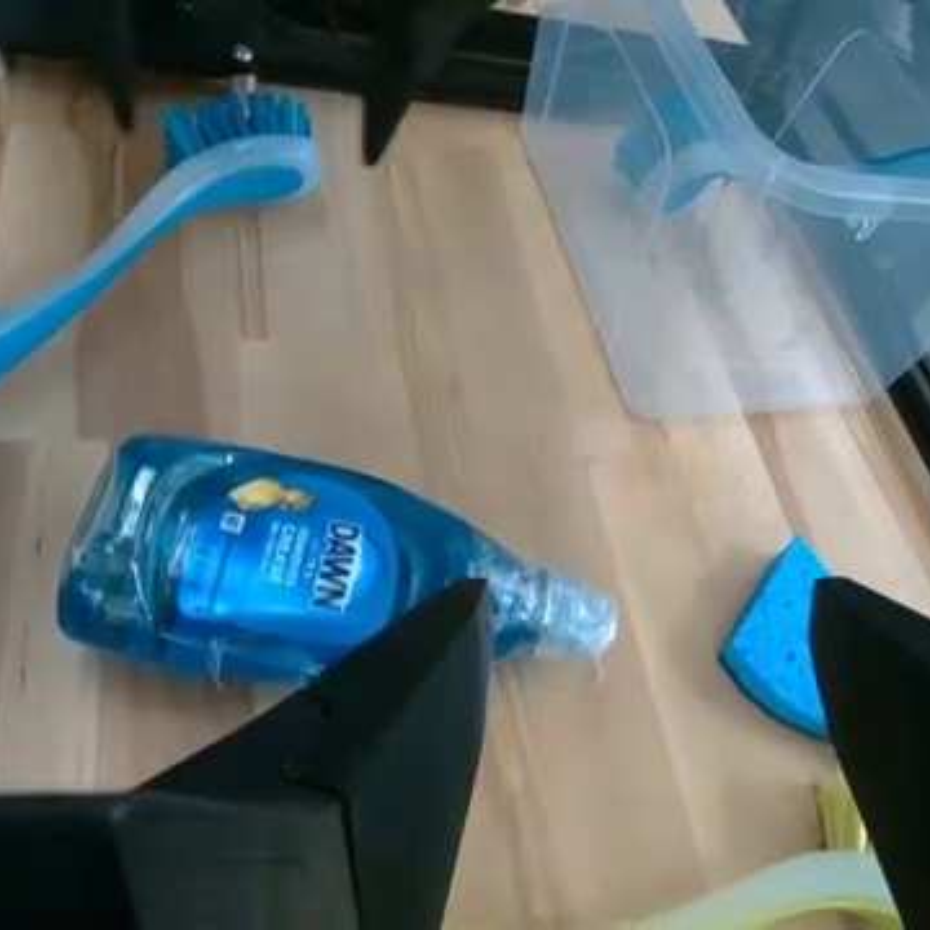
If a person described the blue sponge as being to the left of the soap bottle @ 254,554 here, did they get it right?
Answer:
no
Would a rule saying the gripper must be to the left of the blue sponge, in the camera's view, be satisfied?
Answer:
yes
